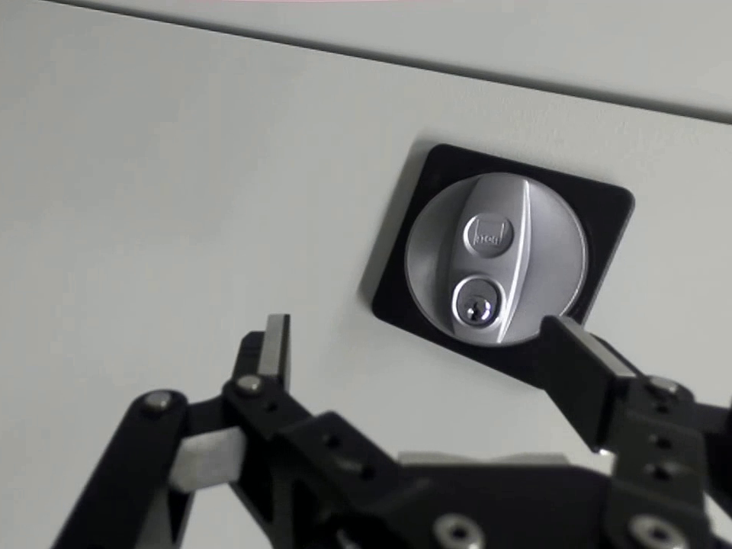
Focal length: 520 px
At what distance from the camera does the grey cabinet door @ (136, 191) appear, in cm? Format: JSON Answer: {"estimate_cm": 31.8}
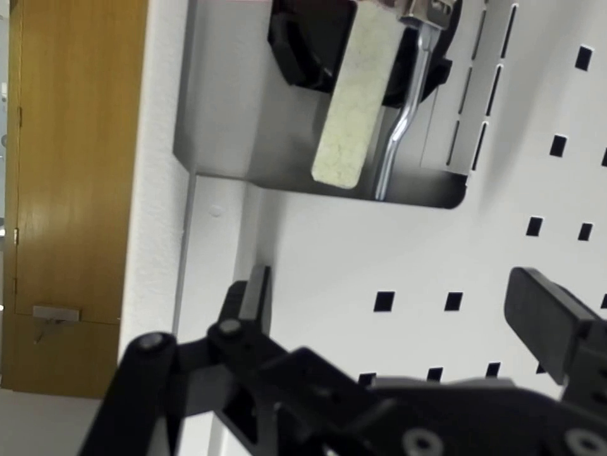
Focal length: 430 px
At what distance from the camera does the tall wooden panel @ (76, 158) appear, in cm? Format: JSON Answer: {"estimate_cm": 232.6}
